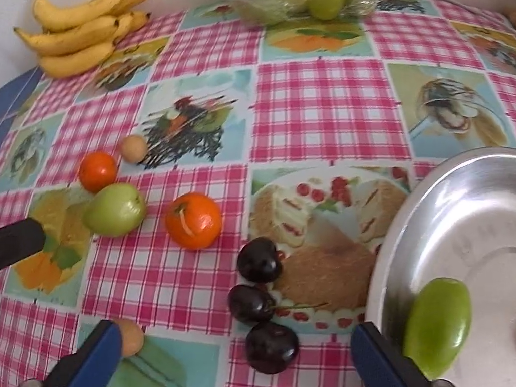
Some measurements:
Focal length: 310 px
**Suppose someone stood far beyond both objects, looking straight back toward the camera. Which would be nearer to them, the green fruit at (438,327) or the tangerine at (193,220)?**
the tangerine

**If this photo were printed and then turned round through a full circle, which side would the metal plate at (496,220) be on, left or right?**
right

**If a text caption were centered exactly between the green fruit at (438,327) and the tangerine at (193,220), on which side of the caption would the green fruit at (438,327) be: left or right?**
right

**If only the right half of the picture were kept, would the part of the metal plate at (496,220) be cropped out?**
no

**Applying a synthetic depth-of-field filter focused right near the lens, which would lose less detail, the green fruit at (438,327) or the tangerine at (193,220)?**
the green fruit

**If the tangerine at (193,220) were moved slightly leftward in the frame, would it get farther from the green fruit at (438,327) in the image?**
yes

